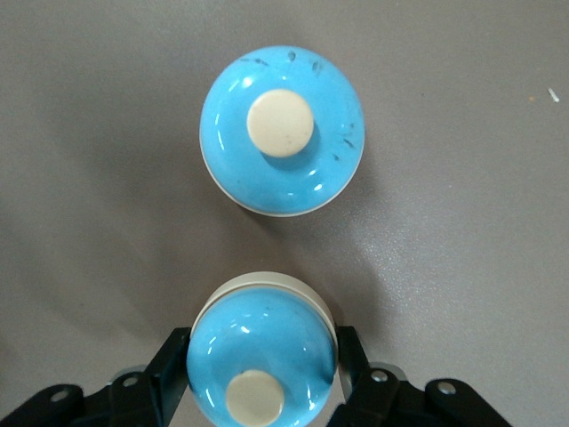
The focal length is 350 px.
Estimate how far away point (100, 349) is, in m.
0.155
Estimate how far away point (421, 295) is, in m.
0.147
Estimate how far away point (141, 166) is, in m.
0.145
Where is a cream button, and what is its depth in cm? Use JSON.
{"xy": [255, 398], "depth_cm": 11.3}
